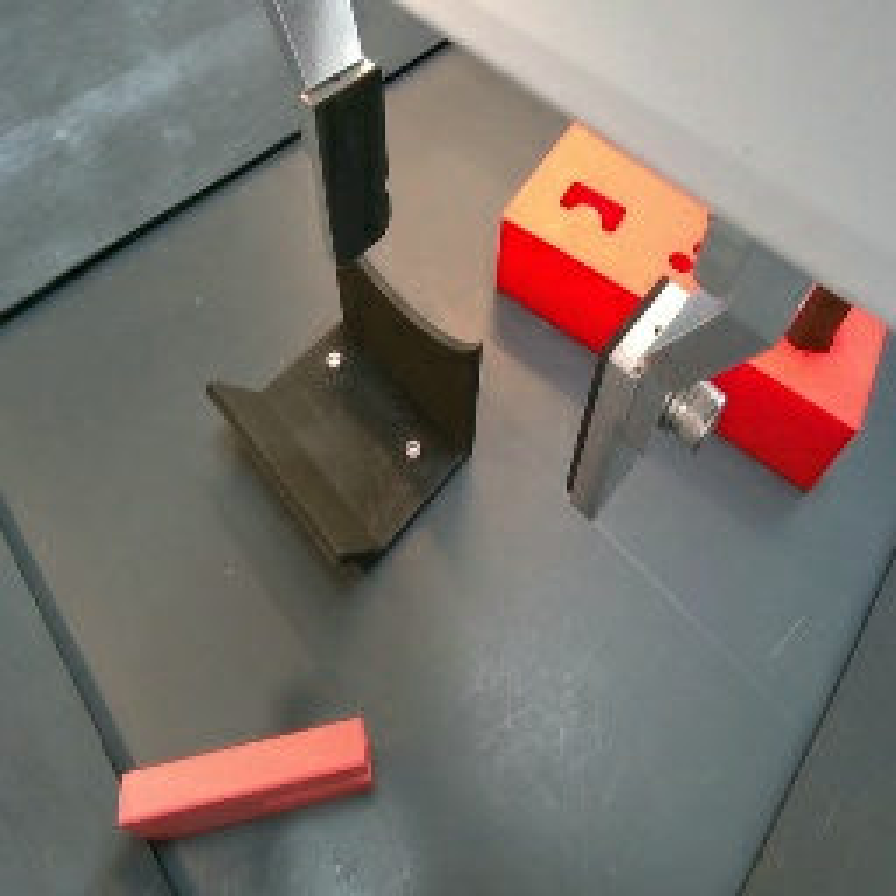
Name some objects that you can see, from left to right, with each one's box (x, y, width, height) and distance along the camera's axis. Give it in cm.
1. red rectangular block: [119, 718, 252, 122], 22.4 cm
2. black plastic holder: [206, 262, 277, 302], 34.5 cm
3. red box with holes: [497, 126, 389, 364], 36.2 cm
4. red rectangular block: [497, 126, 210, 224], 36.2 cm
5. red rectangular block: [714, 308, 172, 182], 31.2 cm

